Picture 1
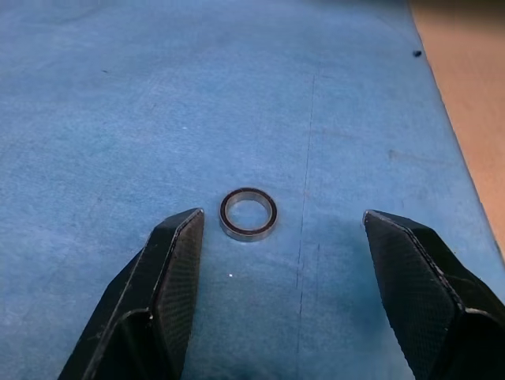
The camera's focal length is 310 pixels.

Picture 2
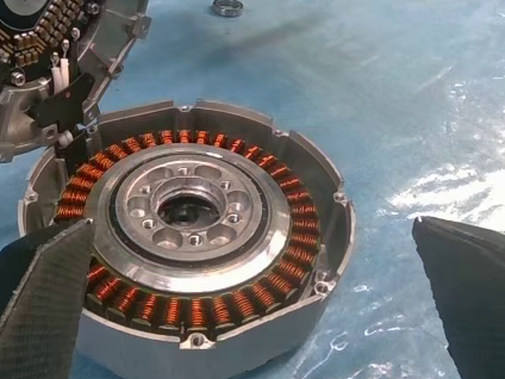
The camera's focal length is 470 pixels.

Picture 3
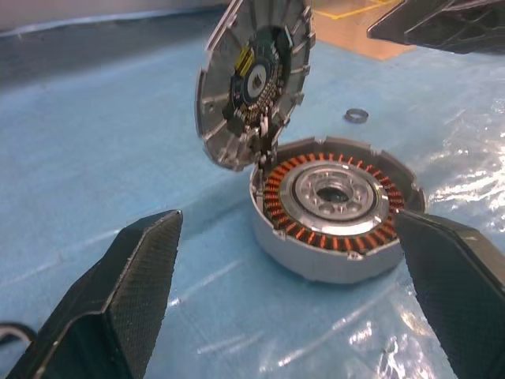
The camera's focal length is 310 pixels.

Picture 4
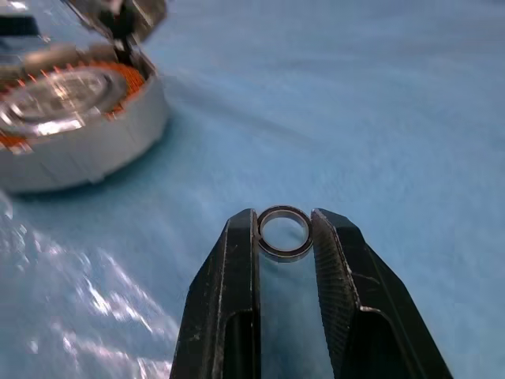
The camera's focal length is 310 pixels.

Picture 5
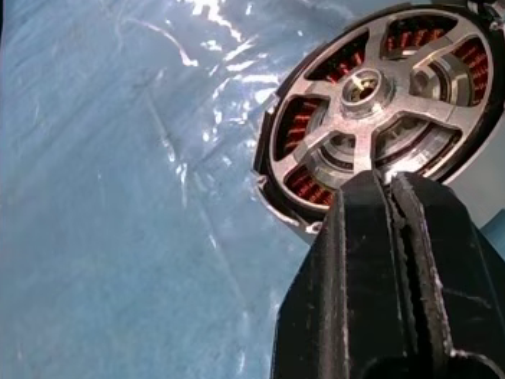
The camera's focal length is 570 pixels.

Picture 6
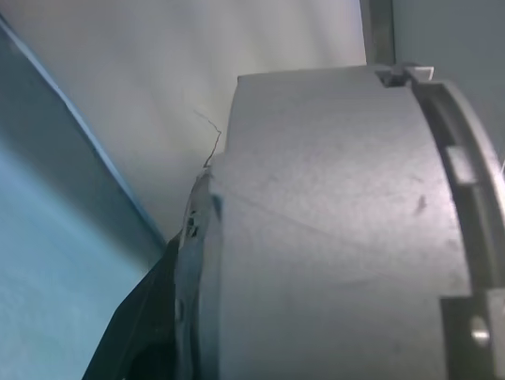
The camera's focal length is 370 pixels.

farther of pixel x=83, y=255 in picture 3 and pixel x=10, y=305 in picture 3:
pixel x=83, y=255 in picture 3
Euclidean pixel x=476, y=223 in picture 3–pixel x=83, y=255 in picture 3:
23.1 cm
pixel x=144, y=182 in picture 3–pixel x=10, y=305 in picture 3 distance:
10.0 cm
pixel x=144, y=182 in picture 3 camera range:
21.4 cm
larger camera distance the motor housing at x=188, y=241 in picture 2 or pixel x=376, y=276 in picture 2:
pixel x=376, y=276 in picture 2
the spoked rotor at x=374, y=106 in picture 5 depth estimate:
16.1 cm
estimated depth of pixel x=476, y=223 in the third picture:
18.8 cm
